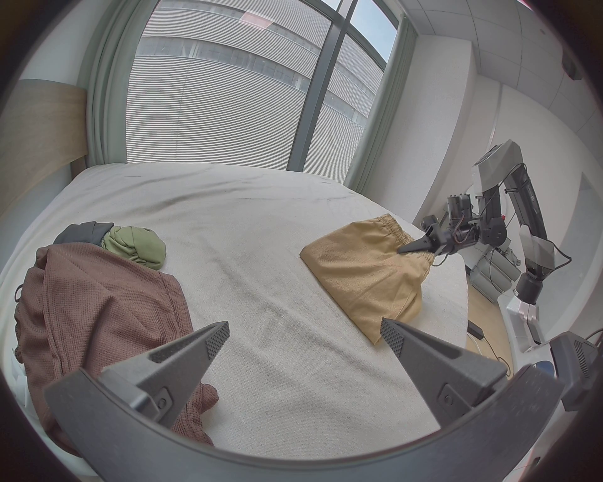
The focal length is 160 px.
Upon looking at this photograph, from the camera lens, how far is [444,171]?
157.4cm

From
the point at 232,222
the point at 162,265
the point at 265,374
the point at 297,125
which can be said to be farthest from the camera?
the point at 297,125

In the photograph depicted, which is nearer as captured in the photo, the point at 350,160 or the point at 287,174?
the point at 287,174

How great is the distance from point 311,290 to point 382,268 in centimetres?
14.3

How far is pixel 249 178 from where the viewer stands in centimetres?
80.1

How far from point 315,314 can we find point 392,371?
157mm

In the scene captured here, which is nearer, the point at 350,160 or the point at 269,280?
the point at 269,280

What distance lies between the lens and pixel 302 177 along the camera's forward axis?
1219 mm

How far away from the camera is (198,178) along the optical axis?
61.3 centimetres

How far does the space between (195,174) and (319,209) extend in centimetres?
61.0

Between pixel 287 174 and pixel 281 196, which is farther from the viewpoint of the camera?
pixel 287 174

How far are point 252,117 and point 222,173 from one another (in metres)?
0.655

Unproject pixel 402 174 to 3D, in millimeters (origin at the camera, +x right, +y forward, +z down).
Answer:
(1241, 1721, -826)

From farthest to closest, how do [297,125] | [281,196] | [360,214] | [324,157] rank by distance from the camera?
1. [324,157]
2. [297,125]
3. [360,214]
4. [281,196]

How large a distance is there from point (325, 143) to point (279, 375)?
1.757 metres

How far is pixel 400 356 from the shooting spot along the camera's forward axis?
0.067 m

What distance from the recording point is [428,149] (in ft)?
4.681

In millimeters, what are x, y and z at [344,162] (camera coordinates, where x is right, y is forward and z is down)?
(500, 1736, -918)

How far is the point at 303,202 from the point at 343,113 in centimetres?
137.7

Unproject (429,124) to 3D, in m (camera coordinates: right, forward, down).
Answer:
(1.501, 1.321, -1.372)

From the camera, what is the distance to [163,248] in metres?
0.242

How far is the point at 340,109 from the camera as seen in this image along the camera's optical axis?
1.308m

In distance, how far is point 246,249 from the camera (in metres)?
0.336
